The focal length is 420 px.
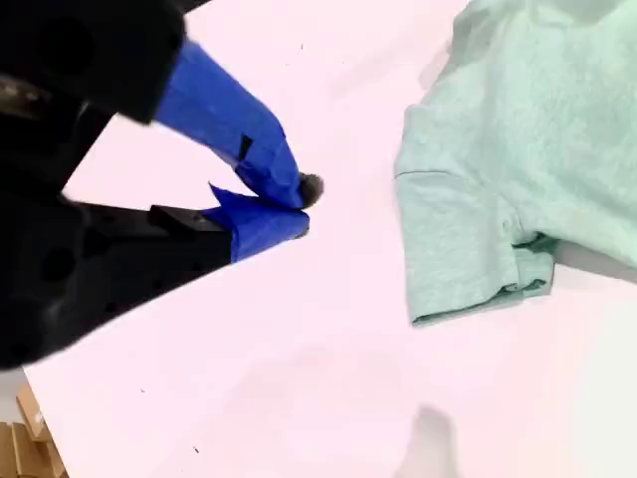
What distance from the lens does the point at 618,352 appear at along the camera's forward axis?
135 mm

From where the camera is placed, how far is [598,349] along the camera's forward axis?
0.453ft

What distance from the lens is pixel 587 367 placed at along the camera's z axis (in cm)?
13.9

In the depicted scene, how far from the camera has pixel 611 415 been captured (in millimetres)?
131

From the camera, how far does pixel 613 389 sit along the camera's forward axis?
0.133 metres

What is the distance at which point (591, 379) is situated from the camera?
0.137 meters

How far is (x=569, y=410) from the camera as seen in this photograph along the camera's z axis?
0.454ft
